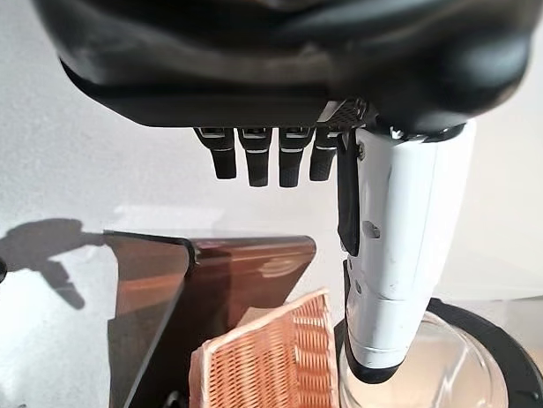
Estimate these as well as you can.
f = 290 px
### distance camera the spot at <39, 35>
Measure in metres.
0.583

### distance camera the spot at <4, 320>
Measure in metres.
0.501

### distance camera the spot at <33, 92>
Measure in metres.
0.568

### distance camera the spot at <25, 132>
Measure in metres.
0.552

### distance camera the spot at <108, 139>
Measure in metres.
0.650

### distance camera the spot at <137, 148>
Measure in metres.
0.692

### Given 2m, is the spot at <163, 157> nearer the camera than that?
yes

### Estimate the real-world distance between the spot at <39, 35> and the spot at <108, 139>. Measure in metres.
0.231

